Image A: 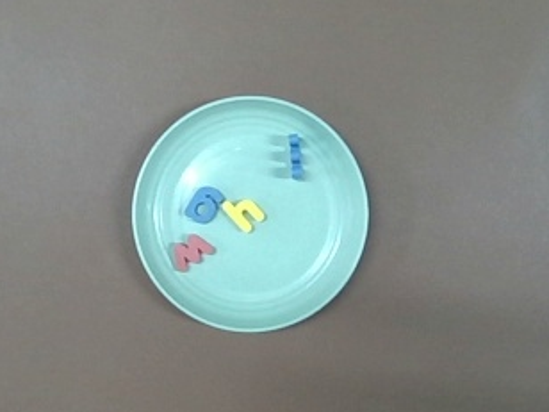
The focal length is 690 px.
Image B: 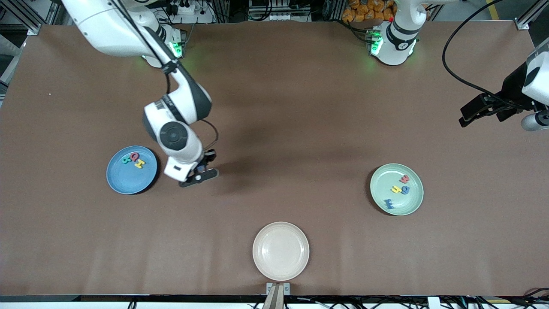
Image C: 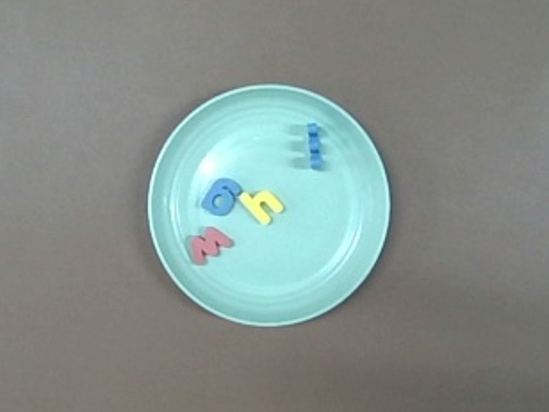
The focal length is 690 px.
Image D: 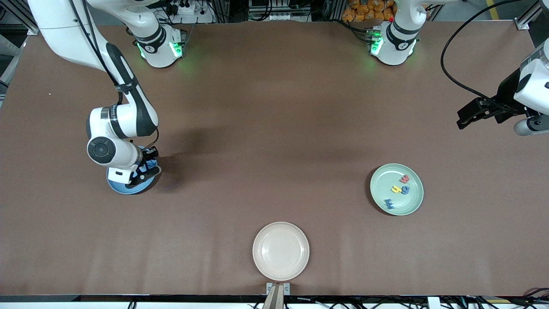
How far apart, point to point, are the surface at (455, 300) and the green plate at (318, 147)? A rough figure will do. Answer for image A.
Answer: 7 inches
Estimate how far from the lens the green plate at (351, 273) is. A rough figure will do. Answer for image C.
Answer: 23 inches
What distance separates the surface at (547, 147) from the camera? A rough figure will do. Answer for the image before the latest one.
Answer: 24 inches
